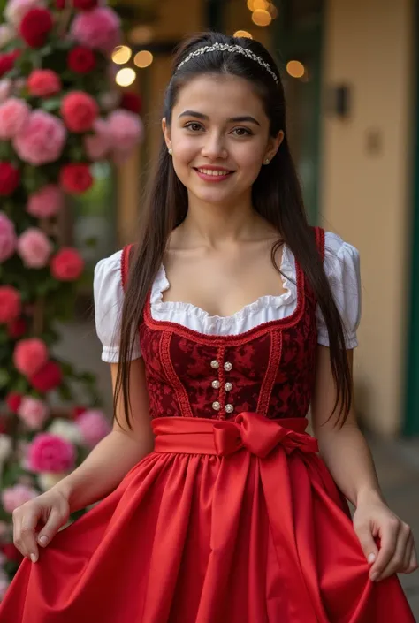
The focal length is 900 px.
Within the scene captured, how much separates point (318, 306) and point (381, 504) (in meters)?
0.42

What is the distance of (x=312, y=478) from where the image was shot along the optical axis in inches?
70.2

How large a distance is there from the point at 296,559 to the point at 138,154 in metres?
8.74

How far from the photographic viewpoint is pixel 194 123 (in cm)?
181

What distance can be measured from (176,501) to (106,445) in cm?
26

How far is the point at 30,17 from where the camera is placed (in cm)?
296

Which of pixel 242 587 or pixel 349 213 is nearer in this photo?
pixel 242 587

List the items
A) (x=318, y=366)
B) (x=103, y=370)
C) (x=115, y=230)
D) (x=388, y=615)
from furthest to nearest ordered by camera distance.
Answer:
(x=115, y=230) → (x=103, y=370) → (x=318, y=366) → (x=388, y=615)

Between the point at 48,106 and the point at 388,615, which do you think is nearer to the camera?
the point at 388,615

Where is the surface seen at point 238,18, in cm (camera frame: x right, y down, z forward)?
(22, -222, 688)

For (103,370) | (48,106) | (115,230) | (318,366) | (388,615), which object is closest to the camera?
(388,615)

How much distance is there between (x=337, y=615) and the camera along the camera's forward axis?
5.28 feet

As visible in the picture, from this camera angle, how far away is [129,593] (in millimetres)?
1746

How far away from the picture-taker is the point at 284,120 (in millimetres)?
1946

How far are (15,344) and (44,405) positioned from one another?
0.81ft

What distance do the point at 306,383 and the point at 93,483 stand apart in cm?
49

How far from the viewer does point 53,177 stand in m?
3.12

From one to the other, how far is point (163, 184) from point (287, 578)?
90cm

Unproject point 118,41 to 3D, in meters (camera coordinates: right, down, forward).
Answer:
(-0.31, -0.93, 3.13)

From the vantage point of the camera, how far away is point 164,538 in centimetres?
173

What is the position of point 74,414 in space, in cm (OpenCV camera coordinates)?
(-49, 38, 331)

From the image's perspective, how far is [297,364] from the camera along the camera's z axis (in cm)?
179
